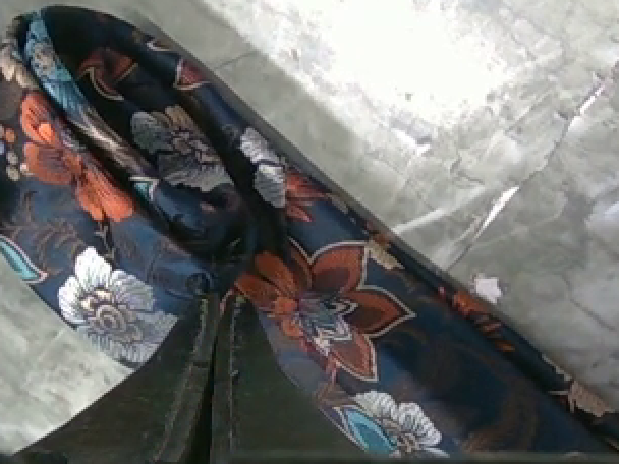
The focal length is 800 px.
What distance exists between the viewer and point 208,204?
0.149 m

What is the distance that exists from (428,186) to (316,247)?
25mm

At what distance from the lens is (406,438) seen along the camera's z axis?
165mm

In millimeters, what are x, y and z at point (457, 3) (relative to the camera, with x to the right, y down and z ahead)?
(26, -41, 144)

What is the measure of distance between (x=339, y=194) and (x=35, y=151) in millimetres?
62

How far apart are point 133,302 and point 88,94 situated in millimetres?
42

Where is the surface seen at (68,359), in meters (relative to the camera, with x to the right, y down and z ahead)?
(-0.071, 0.037, 0.231)

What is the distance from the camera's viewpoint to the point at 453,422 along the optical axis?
0.158m

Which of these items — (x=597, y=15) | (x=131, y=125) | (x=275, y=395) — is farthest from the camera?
(x=131, y=125)

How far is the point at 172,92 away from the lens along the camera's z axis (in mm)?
166

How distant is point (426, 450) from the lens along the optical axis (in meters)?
0.164

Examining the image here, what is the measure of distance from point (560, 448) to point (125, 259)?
3.46 inches

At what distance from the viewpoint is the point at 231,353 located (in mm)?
113

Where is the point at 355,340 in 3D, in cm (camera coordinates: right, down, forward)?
(0.9, 2.2, 16.5)

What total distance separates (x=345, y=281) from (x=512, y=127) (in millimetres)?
44

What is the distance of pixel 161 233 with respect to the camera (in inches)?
5.56

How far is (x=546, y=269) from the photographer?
15.4 centimetres

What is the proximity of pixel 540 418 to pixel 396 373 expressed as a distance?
0.092 feet

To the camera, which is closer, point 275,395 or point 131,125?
point 275,395

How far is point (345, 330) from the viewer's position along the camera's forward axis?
0.541 feet

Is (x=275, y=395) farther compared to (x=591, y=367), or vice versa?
(x=591, y=367)

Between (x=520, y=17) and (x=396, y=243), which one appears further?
(x=396, y=243)

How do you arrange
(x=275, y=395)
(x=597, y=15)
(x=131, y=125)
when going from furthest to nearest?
(x=131, y=125) > (x=597, y=15) > (x=275, y=395)
